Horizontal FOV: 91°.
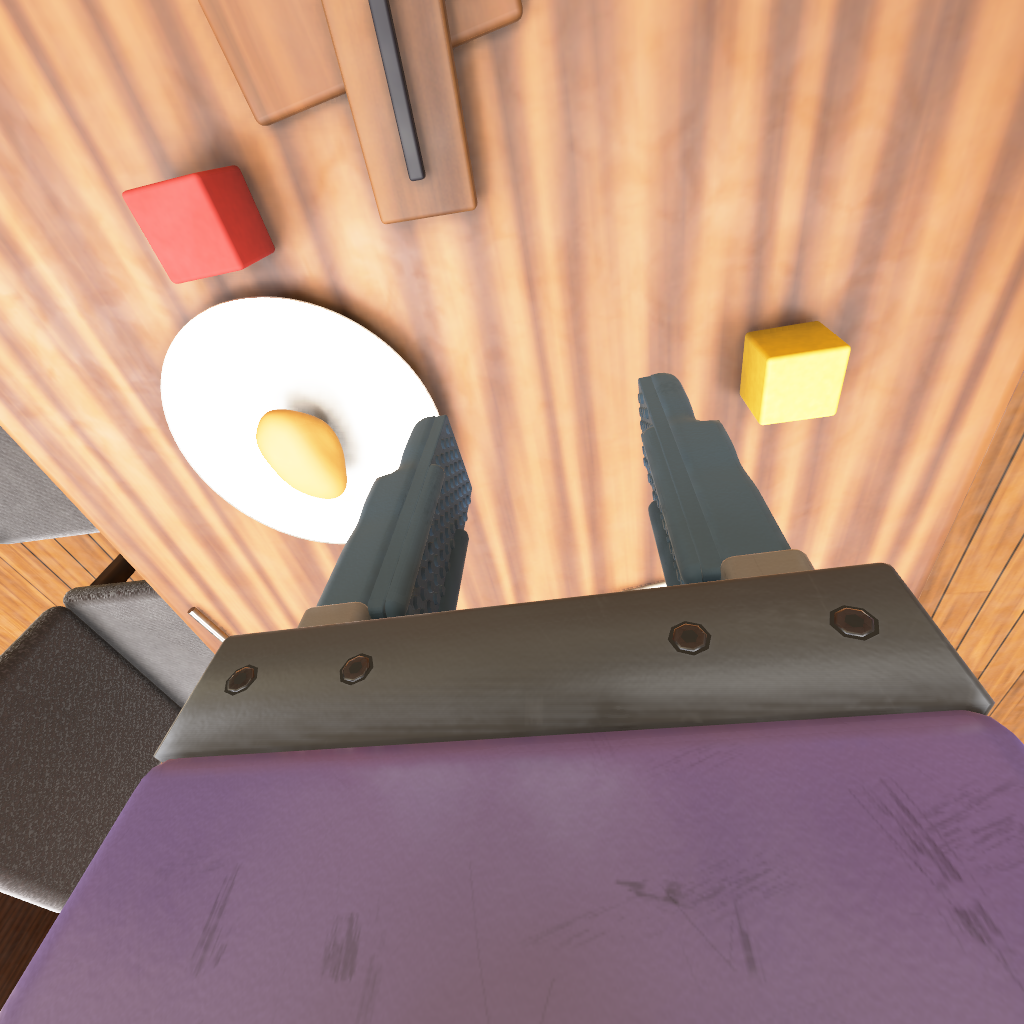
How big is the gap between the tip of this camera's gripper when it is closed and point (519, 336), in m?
0.242

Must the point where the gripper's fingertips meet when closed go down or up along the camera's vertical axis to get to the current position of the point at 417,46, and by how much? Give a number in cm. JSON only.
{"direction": "up", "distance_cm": 21.4}

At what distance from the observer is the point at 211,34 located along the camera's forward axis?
0.896 ft

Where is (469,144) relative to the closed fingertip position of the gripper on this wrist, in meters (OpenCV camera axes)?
(-0.036, -0.196, 0.146)

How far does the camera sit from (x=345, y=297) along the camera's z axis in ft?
1.173

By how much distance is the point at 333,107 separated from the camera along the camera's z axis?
290 mm

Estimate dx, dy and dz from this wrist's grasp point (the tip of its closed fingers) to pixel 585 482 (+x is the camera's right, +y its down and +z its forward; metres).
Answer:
(0.055, -0.004, 0.297)

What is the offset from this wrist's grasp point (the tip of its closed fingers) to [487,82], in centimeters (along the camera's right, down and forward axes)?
(-2.5, -21.7, 12.8)

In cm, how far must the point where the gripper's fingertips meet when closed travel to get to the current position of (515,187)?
23.9

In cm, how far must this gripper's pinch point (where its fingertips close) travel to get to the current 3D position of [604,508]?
32.4

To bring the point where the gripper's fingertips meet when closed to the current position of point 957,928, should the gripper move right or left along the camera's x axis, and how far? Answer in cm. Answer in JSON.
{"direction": "right", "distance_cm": 2.1}

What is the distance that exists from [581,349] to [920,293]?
0.744ft

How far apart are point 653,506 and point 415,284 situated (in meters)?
0.290

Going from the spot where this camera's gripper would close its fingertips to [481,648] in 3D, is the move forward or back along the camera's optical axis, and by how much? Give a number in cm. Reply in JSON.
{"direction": "back", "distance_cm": 8.6}

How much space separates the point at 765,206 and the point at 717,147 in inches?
1.85

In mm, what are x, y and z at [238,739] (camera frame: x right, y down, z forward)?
(-34, 29, 63)

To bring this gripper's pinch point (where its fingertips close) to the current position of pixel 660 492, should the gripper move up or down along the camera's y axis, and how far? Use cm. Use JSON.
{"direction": "down", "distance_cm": 1.9}

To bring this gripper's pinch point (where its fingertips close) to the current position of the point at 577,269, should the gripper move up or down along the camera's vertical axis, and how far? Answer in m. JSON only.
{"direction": "up", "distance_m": 0.141}

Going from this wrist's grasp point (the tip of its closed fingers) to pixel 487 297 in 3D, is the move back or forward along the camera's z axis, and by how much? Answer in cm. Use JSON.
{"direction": "forward", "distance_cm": 20.1}

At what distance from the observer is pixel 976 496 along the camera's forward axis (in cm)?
131.3
